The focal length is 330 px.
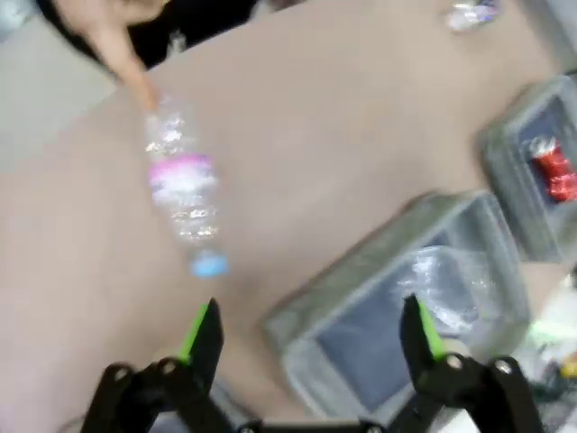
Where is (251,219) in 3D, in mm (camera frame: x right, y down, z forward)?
(-41, -2, 330)

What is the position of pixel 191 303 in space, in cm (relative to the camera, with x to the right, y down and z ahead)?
(-10.2, 8.3, 31.5)

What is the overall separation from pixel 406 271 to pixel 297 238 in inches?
5.30

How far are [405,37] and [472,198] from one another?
0.25 meters

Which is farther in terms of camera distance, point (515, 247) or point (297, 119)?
point (515, 247)

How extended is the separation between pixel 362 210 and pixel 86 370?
0.36m

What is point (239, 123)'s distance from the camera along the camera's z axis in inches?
12.95

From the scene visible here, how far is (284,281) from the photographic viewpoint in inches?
13.27

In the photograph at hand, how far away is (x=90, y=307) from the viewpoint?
29.0 centimetres

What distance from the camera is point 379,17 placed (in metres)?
0.38

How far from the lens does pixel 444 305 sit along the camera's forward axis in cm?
37.7

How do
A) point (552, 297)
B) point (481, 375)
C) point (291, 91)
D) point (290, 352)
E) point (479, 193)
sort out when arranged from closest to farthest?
point (481, 375) → point (290, 352) → point (479, 193) → point (291, 91) → point (552, 297)

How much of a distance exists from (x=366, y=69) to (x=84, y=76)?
124.2 cm

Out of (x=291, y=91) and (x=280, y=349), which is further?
(x=291, y=91)

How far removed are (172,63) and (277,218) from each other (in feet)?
0.68

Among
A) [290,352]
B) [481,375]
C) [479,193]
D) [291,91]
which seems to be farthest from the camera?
[291,91]

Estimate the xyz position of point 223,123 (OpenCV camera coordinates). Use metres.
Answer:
(-0.071, -0.102, 0.325)

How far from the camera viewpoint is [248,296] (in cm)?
32.8

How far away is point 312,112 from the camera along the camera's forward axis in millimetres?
349

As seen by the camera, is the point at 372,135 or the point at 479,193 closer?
the point at 479,193

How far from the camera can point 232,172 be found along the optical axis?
1.071 ft

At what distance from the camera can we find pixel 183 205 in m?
0.27

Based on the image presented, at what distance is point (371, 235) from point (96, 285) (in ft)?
1.00
